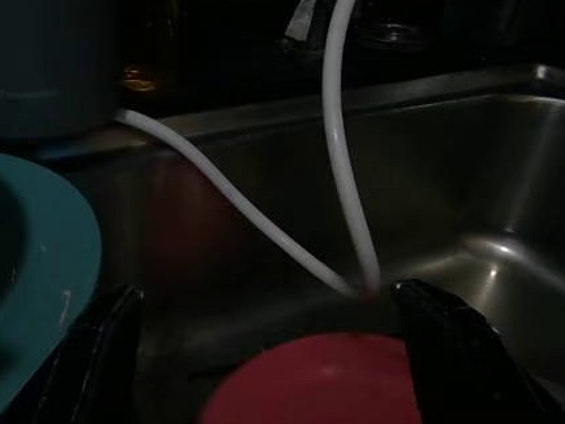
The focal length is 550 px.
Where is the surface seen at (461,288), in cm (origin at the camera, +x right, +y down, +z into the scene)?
(17.6, 7.6, 55.6)

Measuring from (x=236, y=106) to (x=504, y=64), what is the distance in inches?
11.40

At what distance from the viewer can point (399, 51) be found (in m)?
0.518

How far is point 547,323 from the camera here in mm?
526

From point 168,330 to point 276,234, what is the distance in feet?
0.393

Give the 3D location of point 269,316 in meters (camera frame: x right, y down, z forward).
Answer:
(-0.011, 0.090, 0.468)

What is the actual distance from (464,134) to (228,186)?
246 mm

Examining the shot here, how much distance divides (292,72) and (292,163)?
77mm

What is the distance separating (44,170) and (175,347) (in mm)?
222

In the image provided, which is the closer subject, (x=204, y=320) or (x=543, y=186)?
(x=204, y=320)

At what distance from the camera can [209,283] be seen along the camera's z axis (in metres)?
0.434

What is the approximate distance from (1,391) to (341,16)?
0.874ft

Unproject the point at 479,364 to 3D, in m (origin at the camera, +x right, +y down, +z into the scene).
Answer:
(0.029, 0.023, 0.083)

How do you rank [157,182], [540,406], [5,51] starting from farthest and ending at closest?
1. [157,182]
2. [5,51]
3. [540,406]

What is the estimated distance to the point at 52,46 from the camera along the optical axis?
30.1cm

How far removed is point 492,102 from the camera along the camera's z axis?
51.8cm

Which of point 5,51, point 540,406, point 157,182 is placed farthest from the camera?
point 157,182

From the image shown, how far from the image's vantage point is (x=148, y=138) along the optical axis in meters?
0.377

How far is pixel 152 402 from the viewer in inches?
15.70

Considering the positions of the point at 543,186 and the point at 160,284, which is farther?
the point at 543,186

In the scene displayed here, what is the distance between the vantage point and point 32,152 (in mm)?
333

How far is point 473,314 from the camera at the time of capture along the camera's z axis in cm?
9.5
